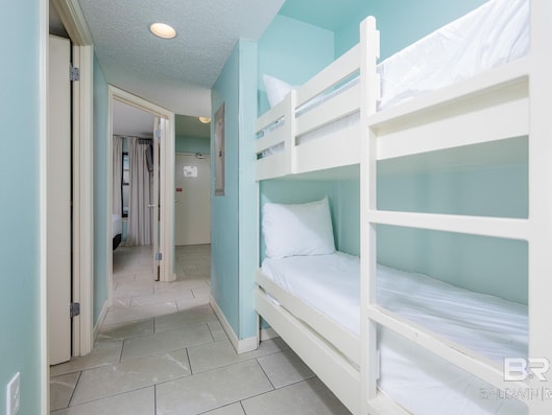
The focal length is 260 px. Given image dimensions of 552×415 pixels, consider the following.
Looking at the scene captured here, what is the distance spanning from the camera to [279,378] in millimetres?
1544

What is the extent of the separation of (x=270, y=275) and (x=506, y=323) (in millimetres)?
1154

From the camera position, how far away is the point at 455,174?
55.3 inches

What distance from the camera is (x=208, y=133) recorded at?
17.2 feet

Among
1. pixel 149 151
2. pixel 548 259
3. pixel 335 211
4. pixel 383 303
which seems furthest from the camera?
pixel 149 151

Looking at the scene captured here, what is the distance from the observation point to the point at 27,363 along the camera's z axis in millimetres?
932

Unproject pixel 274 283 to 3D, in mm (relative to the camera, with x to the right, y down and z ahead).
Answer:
(-8, 453, 1574)

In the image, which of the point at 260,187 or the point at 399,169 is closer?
the point at 399,169

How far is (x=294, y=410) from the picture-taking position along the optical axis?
1310 millimetres

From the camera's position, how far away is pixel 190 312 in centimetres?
244

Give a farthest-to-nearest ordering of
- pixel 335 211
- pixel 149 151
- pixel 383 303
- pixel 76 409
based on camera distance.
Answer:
pixel 149 151 > pixel 335 211 > pixel 76 409 > pixel 383 303

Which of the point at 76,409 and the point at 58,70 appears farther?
the point at 58,70

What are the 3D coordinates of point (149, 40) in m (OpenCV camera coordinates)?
(-0.86, -1.14, 1.76)

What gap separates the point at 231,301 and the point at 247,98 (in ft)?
4.92

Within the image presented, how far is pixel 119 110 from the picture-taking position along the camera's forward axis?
3830 mm

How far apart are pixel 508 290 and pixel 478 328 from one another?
21.9 inches

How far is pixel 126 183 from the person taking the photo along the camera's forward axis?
18.7 feet

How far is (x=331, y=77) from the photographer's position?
105 cm

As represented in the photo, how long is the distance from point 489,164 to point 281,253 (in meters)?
1.26

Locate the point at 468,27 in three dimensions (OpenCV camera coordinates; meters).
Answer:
(0.47, -0.44, 0.64)

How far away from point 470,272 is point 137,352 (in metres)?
2.08

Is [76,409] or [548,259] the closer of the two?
[548,259]

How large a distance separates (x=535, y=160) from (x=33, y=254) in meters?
1.48
